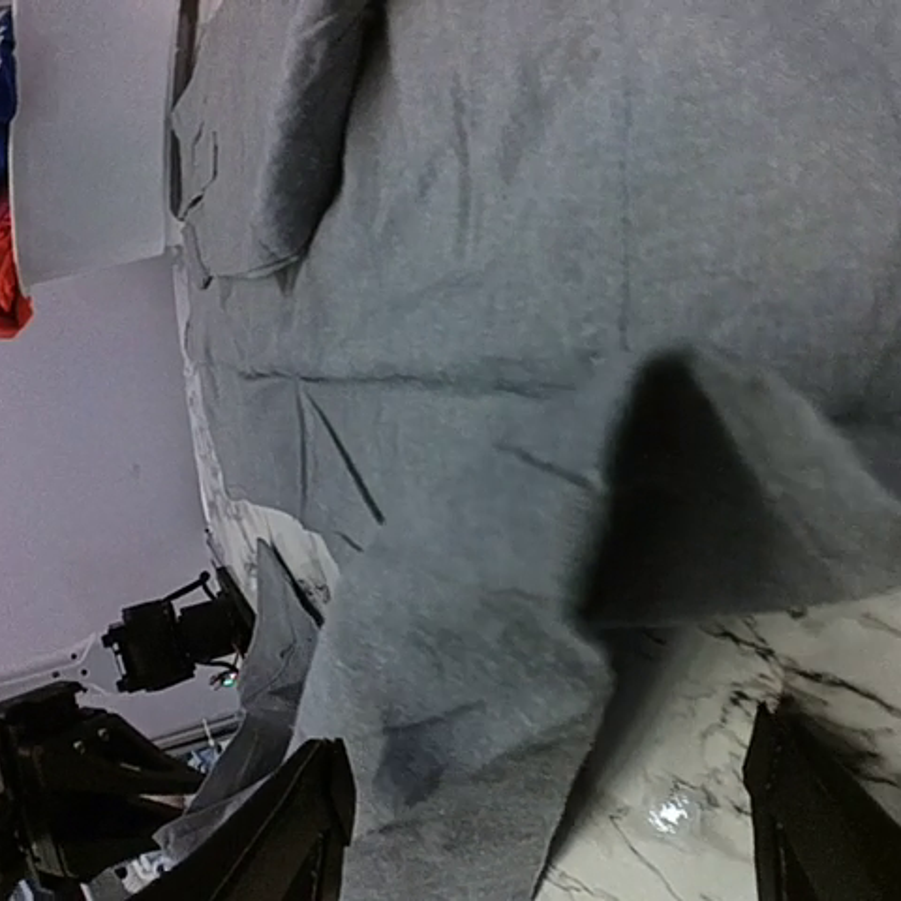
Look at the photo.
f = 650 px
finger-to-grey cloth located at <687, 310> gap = 3.0 inches.
